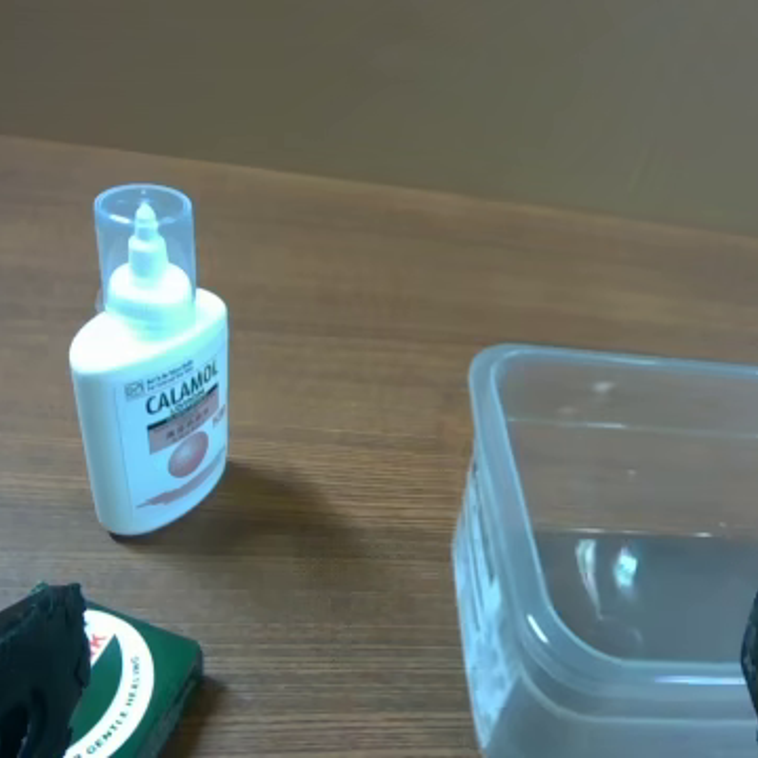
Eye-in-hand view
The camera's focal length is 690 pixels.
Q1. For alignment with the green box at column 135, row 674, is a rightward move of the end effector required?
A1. No

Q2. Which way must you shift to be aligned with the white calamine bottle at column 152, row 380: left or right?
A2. left

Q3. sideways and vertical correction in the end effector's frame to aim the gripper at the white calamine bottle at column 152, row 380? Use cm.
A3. It's 9.1 cm left and 3.0 cm down.

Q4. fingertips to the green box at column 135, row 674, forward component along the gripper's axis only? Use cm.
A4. 7.8 cm from the fingertips.

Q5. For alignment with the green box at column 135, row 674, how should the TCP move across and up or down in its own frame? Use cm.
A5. You'd move 8.7 cm left and 10.3 cm down.

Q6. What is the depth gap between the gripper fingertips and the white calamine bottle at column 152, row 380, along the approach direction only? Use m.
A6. Roughly 0.139 m ahead of the tips.

